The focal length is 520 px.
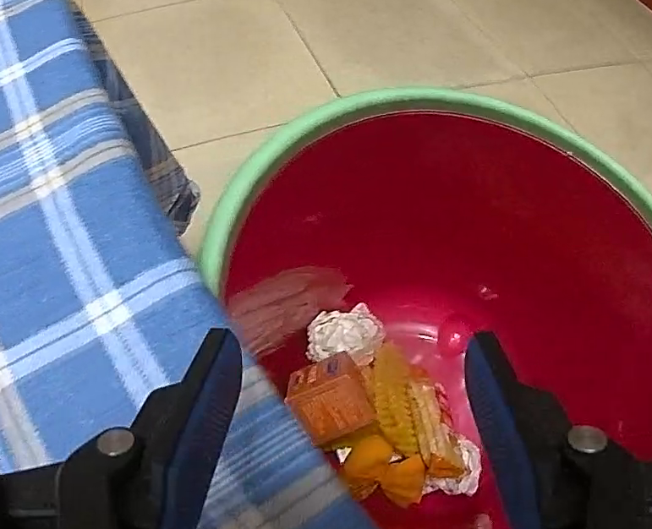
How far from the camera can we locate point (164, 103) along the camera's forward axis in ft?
3.191

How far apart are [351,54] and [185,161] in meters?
0.473

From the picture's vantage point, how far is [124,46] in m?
1.049

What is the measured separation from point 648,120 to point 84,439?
1.422 meters

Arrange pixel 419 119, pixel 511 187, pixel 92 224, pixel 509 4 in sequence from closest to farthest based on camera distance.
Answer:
pixel 92 224
pixel 419 119
pixel 511 187
pixel 509 4

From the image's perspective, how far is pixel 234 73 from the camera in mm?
1035

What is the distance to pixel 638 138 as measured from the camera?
3.603ft

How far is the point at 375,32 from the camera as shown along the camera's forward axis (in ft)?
3.822

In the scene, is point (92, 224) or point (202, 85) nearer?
point (92, 224)

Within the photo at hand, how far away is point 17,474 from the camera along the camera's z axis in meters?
0.074

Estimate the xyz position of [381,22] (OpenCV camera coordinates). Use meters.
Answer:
(0.135, -0.601, 1.190)

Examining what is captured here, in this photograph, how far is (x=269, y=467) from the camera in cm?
14.6

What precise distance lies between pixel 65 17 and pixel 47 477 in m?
0.264

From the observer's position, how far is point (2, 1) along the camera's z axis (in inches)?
9.88

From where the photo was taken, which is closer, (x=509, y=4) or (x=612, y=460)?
(x=612, y=460)

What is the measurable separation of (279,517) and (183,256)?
96 mm

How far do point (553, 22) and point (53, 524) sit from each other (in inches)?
64.23

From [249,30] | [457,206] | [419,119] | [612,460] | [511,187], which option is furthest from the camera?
[249,30]

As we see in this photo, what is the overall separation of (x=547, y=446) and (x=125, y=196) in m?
0.169

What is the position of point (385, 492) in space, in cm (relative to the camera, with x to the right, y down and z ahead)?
(4.2, 17.4, 36.7)

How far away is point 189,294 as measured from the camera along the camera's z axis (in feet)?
0.564

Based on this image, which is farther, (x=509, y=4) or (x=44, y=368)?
(x=509, y=4)

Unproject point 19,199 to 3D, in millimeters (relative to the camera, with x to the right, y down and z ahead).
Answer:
(-124, -23, 183)
